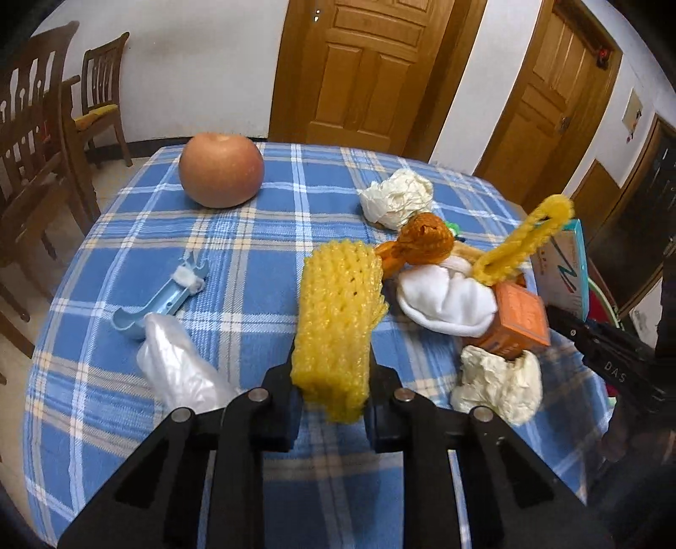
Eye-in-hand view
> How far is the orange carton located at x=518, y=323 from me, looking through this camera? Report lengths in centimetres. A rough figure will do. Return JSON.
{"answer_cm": 13}
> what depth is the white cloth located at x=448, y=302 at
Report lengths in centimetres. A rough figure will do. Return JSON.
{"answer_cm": 14}
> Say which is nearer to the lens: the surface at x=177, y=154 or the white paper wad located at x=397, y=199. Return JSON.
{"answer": "white paper wad located at x=397, y=199"}
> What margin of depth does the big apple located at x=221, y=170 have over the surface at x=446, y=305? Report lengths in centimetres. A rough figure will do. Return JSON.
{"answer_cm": 3}
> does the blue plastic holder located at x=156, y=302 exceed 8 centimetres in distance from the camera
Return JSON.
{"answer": true}
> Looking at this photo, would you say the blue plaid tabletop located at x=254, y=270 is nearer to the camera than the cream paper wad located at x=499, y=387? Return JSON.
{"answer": false}
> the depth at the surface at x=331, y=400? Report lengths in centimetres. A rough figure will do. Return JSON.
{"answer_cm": 8}
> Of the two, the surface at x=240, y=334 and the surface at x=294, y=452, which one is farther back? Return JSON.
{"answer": "surface at x=240, y=334"}
